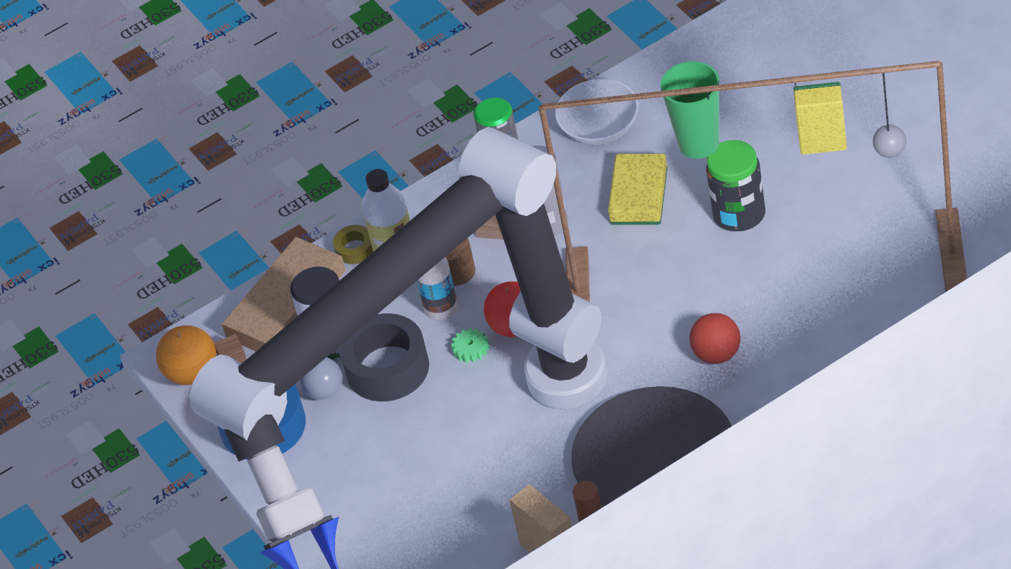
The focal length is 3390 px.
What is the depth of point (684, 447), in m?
4.342
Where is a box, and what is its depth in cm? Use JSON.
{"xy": [536, 518], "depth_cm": 418.6}
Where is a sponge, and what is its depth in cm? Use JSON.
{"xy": [819, 118], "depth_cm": 422.9}
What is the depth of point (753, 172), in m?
4.503
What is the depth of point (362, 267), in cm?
410.6
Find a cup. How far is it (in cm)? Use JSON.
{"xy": [693, 108], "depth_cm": 425.5}
